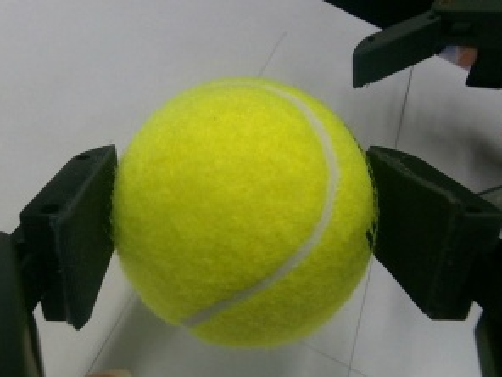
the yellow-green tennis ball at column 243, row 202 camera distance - 7.8 cm.
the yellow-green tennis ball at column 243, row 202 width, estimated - 6.4 cm.
